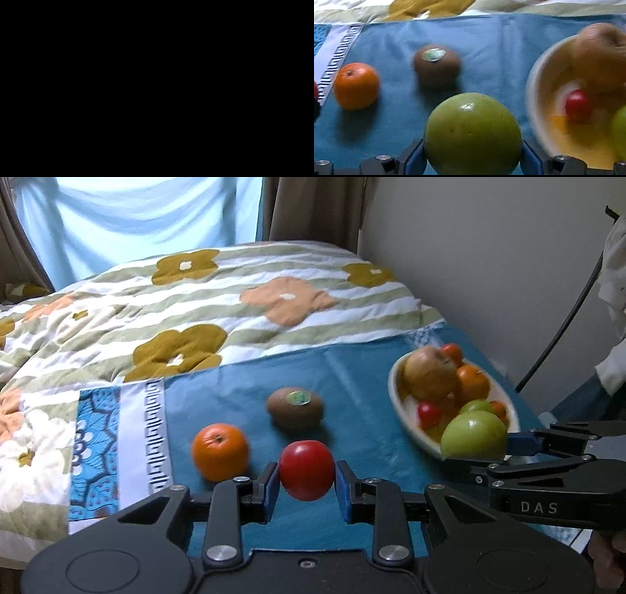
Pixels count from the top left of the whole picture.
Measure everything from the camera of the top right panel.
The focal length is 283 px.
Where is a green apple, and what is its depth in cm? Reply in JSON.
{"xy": [473, 140], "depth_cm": 11.4}
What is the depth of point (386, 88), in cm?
33.7
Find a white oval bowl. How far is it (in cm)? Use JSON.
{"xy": [533, 80], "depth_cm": 27.1}
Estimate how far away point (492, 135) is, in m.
0.116
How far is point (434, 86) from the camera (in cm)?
31.5
